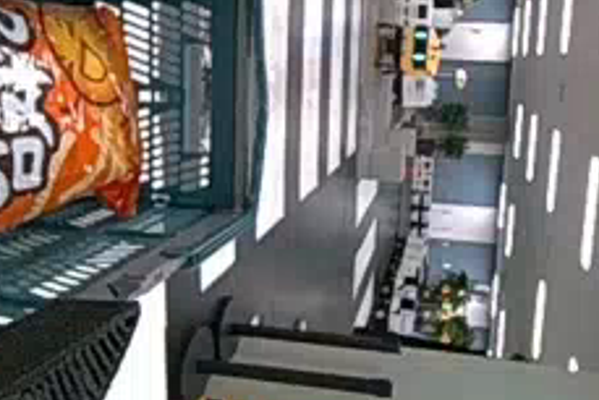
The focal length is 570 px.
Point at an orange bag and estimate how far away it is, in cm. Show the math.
Location: (45, 116)
Endpoints: (35, 2), (56, 211)
Apparent size = √((56 − 35)² + (211 − 2)²) = 210 px
True size ≈ 13.1 cm
Distance = focal length × true size ÷ apparent size = 570 × 13.1 ÷ 210 = 35.6 cm
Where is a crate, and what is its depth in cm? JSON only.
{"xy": [79, 254], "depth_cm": 34.4}
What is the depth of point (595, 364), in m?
5.612
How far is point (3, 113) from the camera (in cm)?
30.6
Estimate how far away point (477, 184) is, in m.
12.684
